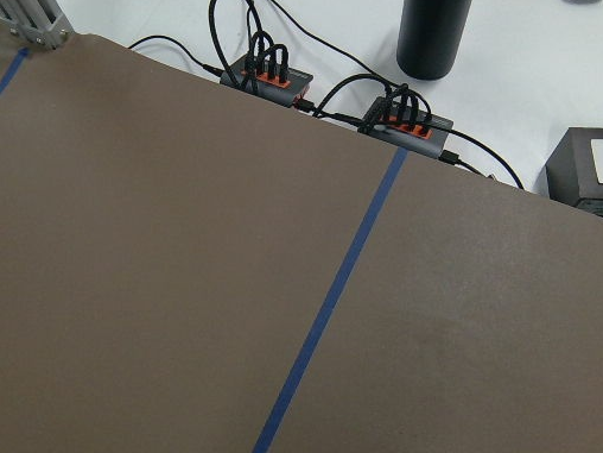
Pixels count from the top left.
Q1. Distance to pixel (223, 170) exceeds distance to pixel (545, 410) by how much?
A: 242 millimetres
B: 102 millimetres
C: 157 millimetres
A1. B: 102 millimetres

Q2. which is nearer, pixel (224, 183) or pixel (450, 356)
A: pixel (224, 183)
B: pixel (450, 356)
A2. B: pixel (450, 356)

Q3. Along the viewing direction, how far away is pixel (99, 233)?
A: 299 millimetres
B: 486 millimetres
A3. B: 486 millimetres

